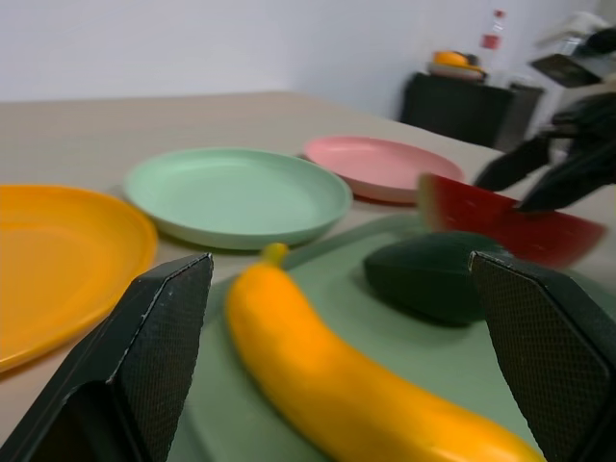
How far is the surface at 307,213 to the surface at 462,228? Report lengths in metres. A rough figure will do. Estimated: 0.13 m.
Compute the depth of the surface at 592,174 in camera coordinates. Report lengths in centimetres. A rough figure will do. Around 23 cm.
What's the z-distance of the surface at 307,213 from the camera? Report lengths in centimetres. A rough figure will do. Close to 34 cm.
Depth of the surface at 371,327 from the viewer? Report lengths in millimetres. 217 mm.
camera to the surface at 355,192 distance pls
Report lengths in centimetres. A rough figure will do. Maybe 40 cm.
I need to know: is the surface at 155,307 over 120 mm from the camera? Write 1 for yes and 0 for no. 0
